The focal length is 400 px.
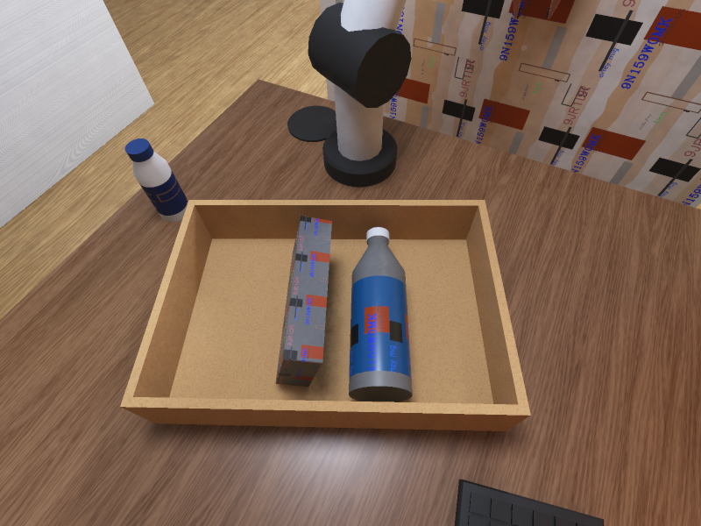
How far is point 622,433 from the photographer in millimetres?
416

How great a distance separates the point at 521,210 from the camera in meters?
0.585

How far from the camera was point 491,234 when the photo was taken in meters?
0.470

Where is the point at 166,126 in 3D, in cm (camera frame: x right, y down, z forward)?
(-80.4, -59.4, 172.4)

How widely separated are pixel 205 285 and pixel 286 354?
20.8 cm

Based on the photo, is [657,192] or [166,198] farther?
[657,192]

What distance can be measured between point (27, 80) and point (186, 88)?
0.657 metres

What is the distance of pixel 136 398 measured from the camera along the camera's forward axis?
37.6cm

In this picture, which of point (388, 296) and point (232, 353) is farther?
point (232, 353)

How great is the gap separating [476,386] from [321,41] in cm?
44.7

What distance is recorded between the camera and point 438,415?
1.201 ft

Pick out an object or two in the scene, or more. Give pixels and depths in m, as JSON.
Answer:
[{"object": "coaster", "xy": [312, 124], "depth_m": 0.702}, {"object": "box", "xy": [306, 304], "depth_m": 0.409}, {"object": "bottle", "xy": [379, 325], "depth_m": 0.416}]

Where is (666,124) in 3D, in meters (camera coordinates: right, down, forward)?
(0.607, -0.267, 0.760)

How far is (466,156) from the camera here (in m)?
0.652

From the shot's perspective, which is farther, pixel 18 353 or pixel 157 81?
pixel 157 81

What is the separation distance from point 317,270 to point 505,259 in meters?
0.269

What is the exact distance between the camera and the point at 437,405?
364 millimetres

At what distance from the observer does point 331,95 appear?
3.568ft
